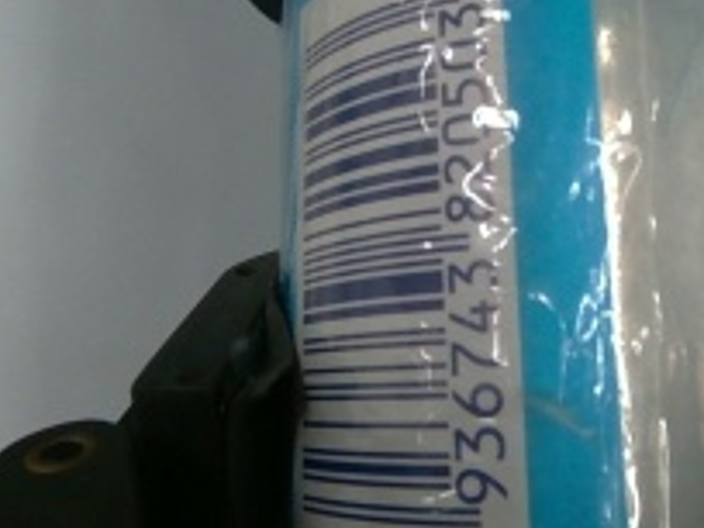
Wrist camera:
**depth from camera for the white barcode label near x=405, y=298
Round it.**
About 7 centimeters from the camera.

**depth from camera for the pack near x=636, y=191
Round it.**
About 6 centimeters from the camera.

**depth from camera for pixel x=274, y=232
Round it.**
About 19 centimeters from the camera.

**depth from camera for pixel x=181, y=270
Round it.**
About 19 centimeters from the camera.

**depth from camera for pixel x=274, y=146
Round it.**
About 19 centimeters from the camera.

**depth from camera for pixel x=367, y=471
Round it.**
About 7 centimeters from the camera.

